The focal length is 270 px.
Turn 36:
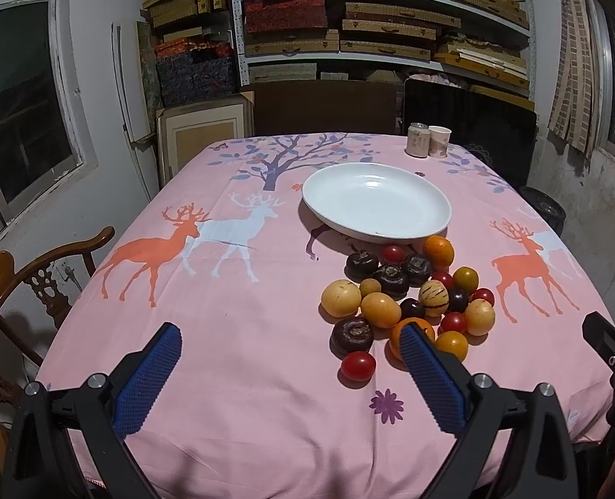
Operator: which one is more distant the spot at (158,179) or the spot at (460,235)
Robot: the spot at (158,179)
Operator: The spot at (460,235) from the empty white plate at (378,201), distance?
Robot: about 0.163 metres
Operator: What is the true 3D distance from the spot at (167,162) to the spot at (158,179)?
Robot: about 0.182 metres
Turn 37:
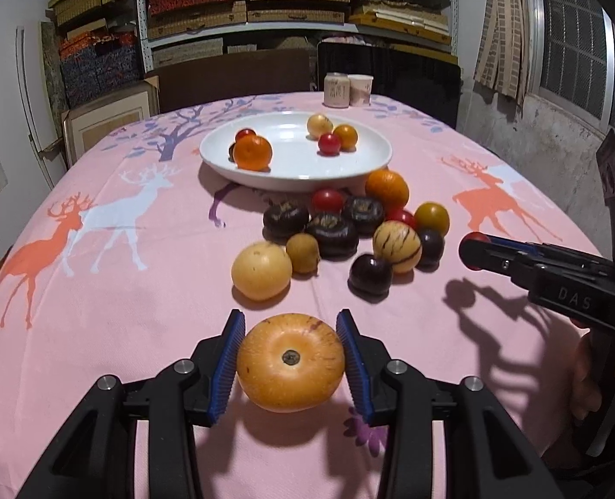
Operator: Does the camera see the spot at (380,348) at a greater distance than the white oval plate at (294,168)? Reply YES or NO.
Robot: NO
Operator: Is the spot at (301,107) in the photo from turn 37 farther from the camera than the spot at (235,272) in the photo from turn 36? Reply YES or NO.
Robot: YES
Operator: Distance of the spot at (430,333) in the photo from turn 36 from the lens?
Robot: about 0.223 metres
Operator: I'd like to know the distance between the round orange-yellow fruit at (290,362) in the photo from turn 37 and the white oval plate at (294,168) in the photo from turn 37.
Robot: about 0.273 metres
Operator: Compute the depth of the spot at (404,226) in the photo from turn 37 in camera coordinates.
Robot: about 0.194 metres
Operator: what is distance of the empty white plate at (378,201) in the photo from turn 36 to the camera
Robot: about 0.468 metres
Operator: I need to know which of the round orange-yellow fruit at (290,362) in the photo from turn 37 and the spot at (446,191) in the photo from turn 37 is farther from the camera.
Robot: the spot at (446,191) in the photo from turn 37
